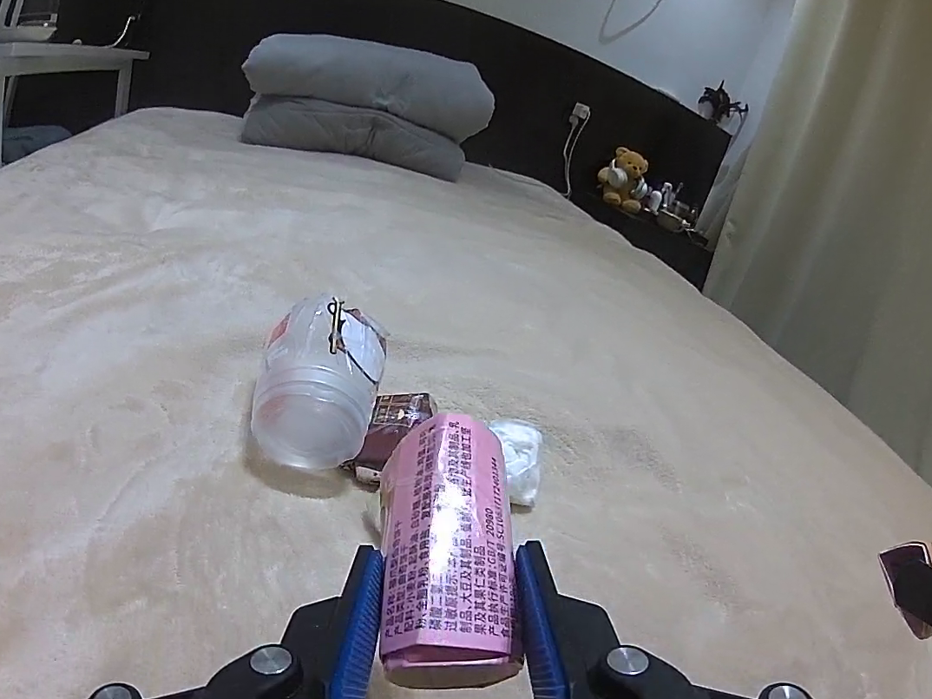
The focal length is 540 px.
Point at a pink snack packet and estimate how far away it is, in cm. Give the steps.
Pixel: (441, 477)
Endpoints: (383, 556), (512, 545)
Size in pixels = √((512 − 383)² + (556 − 545)²) = 129 px
Real size ≈ 2.8 cm
Depth = focal length × real size / size in pixels = 540 × 2.8 / 129 = 11.7 cm
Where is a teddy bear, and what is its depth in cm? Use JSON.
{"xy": [624, 176], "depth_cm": 188.4}
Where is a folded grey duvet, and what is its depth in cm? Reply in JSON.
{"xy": [363, 103], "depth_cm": 120.8}
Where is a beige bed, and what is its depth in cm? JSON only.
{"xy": [16, 371], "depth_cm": 24.4}
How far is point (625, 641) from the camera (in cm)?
23.6
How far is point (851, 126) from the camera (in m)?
1.235
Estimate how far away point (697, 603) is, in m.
0.274
